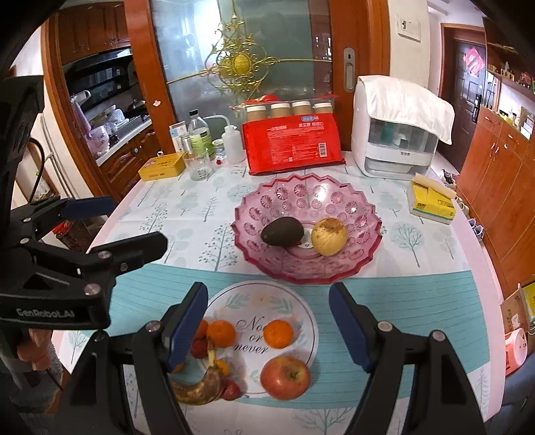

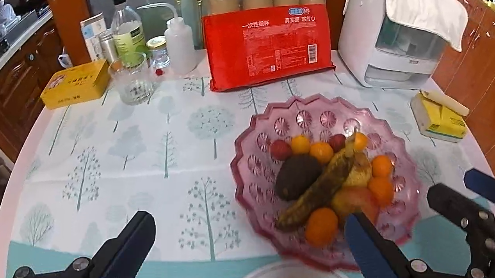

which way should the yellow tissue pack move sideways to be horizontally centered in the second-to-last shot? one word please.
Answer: left
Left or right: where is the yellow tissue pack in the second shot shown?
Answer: right
